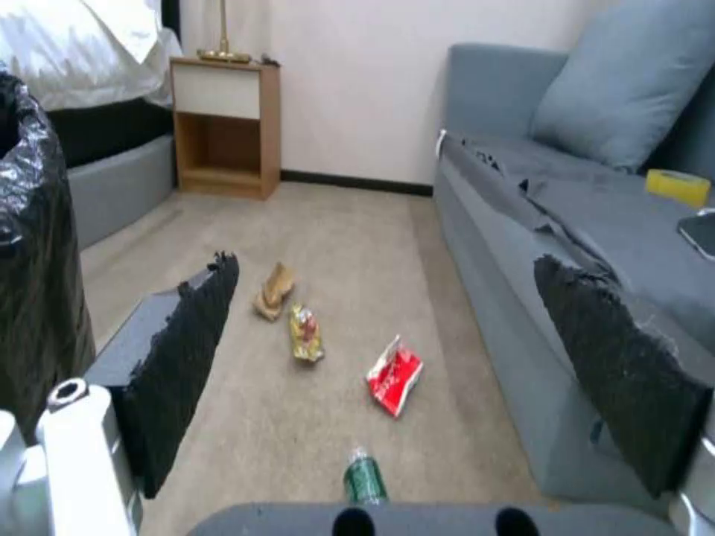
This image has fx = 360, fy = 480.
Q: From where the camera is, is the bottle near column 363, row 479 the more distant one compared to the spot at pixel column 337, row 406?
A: Nope.
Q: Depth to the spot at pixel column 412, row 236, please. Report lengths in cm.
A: Roughly 149.1 cm from the viewpoint.
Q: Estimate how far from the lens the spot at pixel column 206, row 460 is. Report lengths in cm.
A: Somewhere near 60.5 cm.
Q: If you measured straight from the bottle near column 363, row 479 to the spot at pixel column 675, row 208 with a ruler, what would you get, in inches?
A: Best guess: 30.8 in.
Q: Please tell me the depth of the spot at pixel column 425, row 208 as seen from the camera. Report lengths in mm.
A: Close to 1791 mm.
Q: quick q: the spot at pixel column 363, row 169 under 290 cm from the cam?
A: Yep.
